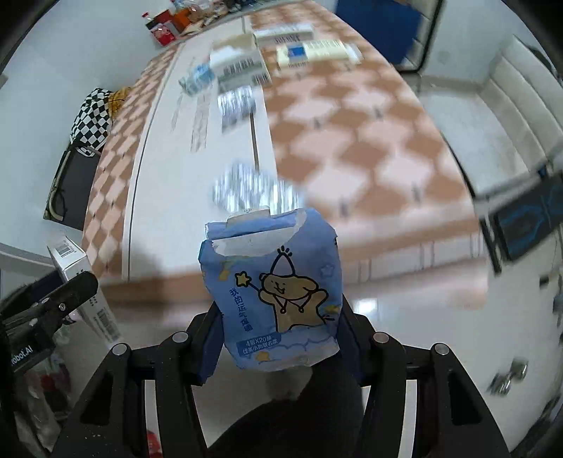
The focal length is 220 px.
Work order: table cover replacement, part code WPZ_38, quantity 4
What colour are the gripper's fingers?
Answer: Black
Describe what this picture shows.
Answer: A black gripper holds a blue cloth-like item with a cartoon bear on it in front of a table with a brown and white checked cover and several small items on top.
Measure the straight-line distance from the bear drawing at pixel (274,299) to point (263,66). Measure in cm. Leave out the unit.
Answer: 32.9
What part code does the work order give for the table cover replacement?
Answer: WPZ_38
How far does the camera sit from point (297,137), in cm? Leave out the unit.
Answer: 24.2
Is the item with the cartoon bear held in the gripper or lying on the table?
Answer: Held in the gripper
